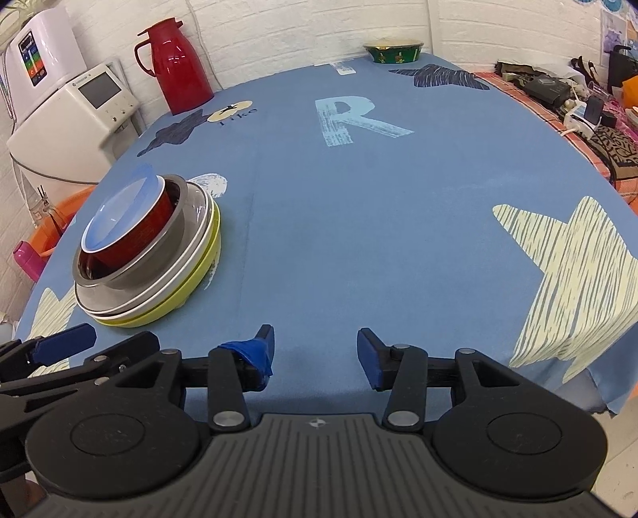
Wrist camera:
What's the camera's distance to point (303, 223)? No need to be exact.

I'd estimate 28 cm.

What's the camera's distance to point (172, 346)? No need to be exact.

I'd estimate 22 cm.

What's the camera's distance to point (123, 86)? No need to be exact.

I'd estimate 70 cm.

